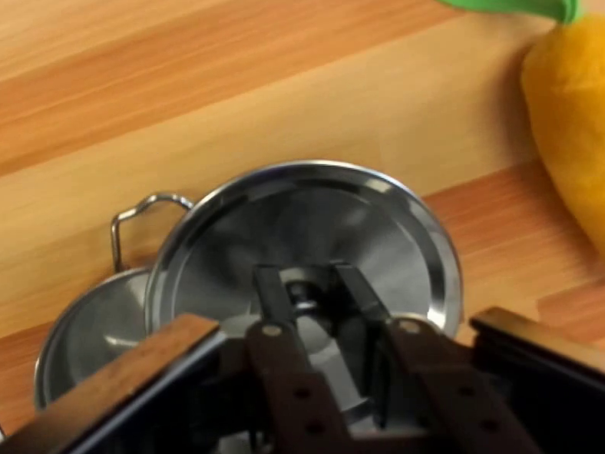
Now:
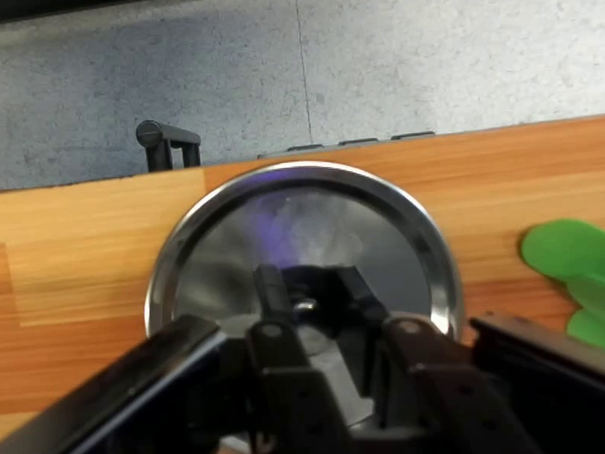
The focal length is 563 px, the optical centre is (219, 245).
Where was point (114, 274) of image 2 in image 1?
[18, 26]
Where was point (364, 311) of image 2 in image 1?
on the gripper
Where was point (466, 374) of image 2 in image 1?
on the gripper
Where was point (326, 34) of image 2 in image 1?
out of view
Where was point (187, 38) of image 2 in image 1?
out of view
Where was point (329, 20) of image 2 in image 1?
out of view
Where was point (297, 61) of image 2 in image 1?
out of view
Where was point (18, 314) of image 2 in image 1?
out of view
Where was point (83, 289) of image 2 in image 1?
out of view
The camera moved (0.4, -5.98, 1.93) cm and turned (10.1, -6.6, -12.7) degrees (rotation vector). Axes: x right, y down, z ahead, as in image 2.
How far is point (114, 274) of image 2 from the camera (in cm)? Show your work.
In image 1: (18, 26)
Lens distortion: small
Without the rotation = (18, 26) rotated by (-10.1, 6.6, 12.7) degrees = (135, 110)
Disparity in y = 110 - 274 = -164 px
Pixels from centre = 110 - 245 = -135 px
Depth = (focal length × move down - pixels from centre × move ahead) / disparity = (563 × (-5.98) - (-135) × 1.93) / (-164) = (-3366.74 - (-260.55)) / (-164) = -3106.19 / (-164) = 18.9 cm
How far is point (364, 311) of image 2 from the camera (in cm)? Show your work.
In image 1: it moves with the camera, so can't triangulate
Depth ≈ 13.9 cm
